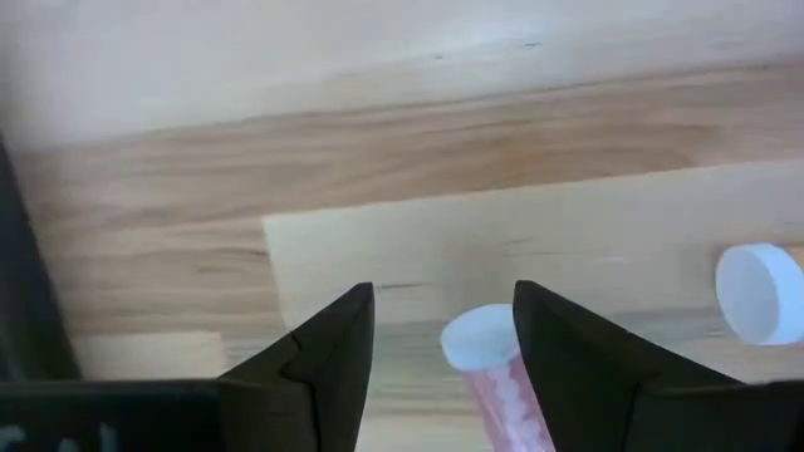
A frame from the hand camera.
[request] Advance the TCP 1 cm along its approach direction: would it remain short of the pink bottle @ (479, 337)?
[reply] Yes
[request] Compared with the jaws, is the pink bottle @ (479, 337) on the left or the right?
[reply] right
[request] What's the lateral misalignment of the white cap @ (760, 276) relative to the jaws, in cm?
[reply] 8.1 to the right
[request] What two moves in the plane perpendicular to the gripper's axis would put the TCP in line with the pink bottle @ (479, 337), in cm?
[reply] 1.5 to the right, then 2.6 down
